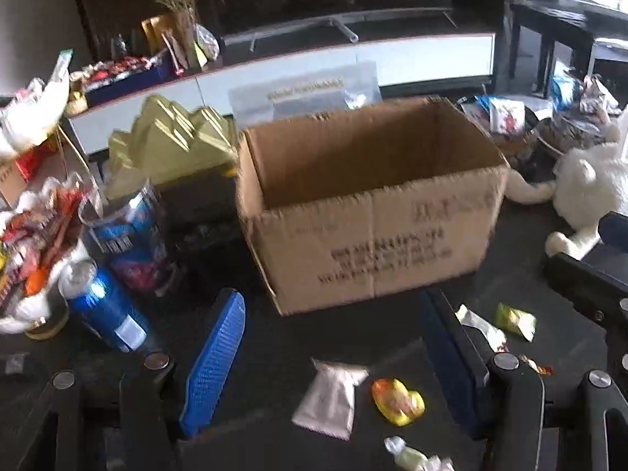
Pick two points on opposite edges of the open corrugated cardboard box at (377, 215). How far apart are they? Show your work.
True size: about 20.9 cm
Opposite edges: (357, 108), (392, 294)
Size in pixels = sqrt((392 - 357)^2 + (294 - 108)^2) = 189 px
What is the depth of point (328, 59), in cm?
127.7
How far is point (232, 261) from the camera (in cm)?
39.1
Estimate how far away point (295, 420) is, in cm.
26.7
